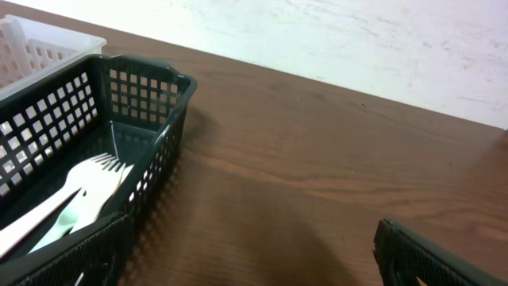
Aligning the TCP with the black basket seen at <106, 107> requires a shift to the left.
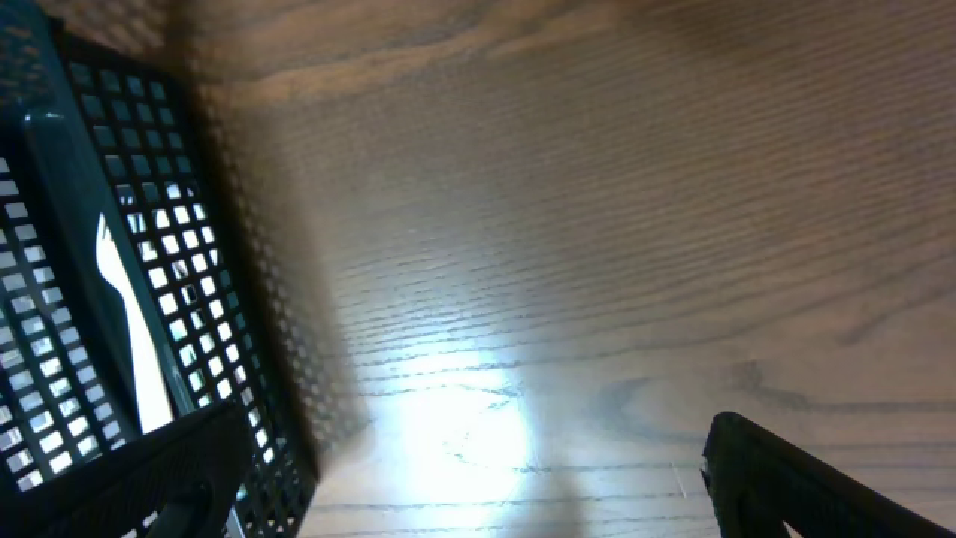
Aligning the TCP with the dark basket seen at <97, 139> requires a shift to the left.
